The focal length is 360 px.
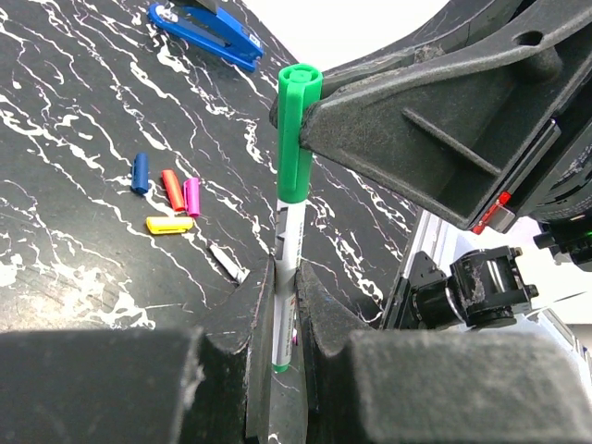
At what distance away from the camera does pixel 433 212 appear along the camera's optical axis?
13.2 centimetres

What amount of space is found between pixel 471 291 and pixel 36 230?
1.423ft

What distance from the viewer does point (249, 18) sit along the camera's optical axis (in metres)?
0.582

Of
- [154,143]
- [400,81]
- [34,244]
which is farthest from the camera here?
[154,143]

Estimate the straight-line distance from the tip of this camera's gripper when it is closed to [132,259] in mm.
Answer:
207

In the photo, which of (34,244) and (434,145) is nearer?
(434,145)

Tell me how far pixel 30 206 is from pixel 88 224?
0.140 feet

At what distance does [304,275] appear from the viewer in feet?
0.411

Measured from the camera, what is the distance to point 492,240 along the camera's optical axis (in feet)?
2.360

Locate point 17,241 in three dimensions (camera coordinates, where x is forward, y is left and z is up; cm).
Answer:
(26.4, 20.1, -1.3)

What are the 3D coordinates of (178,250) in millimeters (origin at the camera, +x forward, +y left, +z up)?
(338, 103, -24)

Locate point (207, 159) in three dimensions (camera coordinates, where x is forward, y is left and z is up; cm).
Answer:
(40.6, 9.1, 7.2)

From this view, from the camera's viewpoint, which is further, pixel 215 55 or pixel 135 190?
pixel 215 55

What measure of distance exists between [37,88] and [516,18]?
0.370 metres

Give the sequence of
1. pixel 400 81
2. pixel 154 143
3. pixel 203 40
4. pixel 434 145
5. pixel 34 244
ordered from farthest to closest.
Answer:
1. pixel 203 40
2. pixel 154 143
3. pixel 34 244
4. pixel 434 145
5. pixel 400 81

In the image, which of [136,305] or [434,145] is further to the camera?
[136,305]

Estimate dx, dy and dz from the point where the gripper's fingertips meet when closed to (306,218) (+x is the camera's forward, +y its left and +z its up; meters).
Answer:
(0.309, -0.023, 0.026)

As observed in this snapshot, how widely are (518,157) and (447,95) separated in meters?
0.038

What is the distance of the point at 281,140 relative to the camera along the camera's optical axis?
110 mm

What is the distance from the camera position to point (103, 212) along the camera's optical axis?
311mm

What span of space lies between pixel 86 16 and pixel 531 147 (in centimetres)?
45.2

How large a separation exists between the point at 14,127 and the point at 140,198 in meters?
0.113

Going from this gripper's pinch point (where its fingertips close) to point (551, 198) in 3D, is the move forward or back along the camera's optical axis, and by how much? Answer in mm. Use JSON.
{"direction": "forward", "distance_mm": 36}

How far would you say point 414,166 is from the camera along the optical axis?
0.425ft

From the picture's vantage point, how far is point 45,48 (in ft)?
1.136

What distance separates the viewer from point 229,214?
0.391 m

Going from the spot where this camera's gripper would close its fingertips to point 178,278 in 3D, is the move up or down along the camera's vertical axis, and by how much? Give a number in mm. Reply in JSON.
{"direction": "down", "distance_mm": 30}
